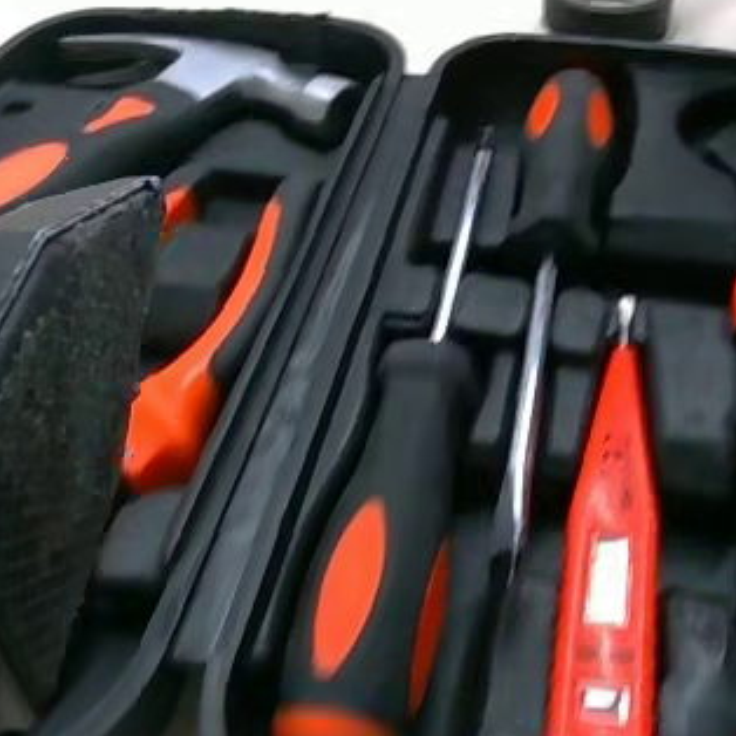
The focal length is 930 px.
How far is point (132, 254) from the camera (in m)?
0.09
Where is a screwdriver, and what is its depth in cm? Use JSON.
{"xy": [605, 690], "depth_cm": 15.6}
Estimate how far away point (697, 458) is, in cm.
19.0
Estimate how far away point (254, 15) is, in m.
0.31
